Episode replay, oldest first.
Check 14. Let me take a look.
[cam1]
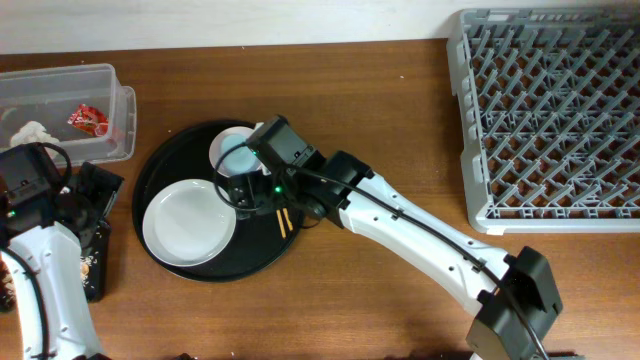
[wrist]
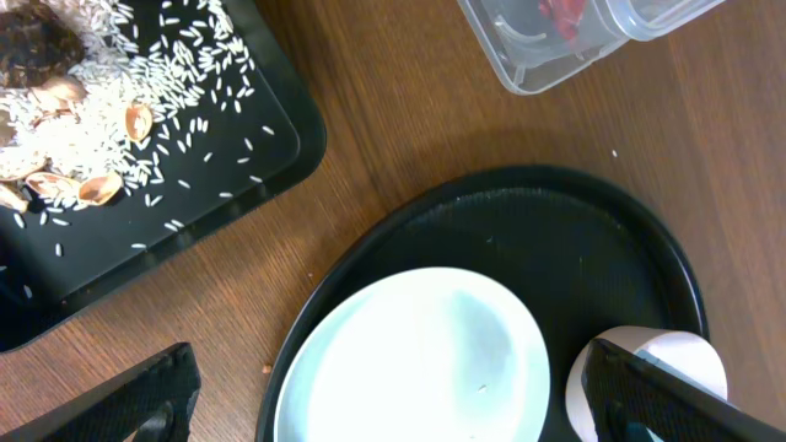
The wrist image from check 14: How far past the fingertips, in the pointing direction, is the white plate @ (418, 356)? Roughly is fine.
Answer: Roughly 13 centimeters
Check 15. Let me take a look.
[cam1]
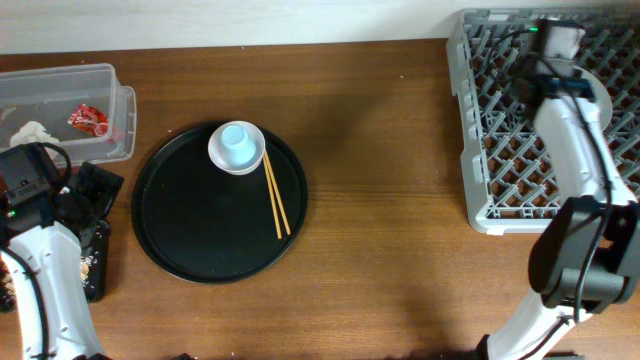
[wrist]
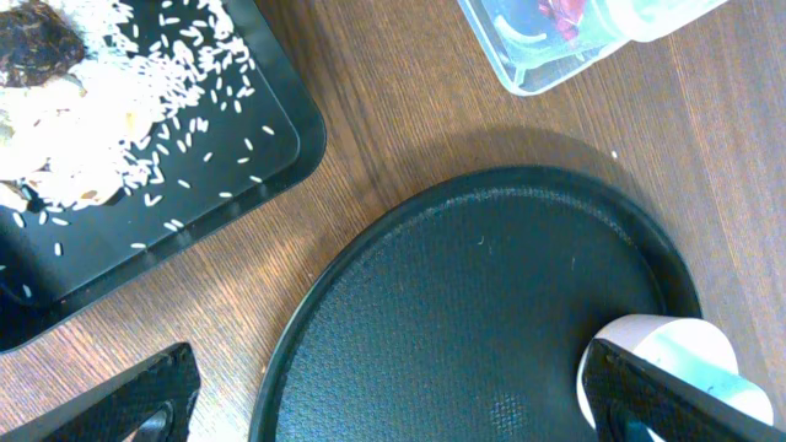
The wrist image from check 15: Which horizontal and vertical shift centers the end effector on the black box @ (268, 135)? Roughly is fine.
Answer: Left 7 centimeters; up 2 centimeters
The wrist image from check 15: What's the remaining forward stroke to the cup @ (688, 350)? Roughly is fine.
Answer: Roughly 14 centimeters
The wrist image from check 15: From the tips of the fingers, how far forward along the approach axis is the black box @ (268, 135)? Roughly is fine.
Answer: Roughly 15 centimeters
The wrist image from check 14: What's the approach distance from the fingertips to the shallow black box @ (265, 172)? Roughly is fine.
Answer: Roughly 15 centimeters
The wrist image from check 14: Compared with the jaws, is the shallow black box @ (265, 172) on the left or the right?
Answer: Left
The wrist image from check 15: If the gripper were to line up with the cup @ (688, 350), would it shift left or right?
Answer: Right
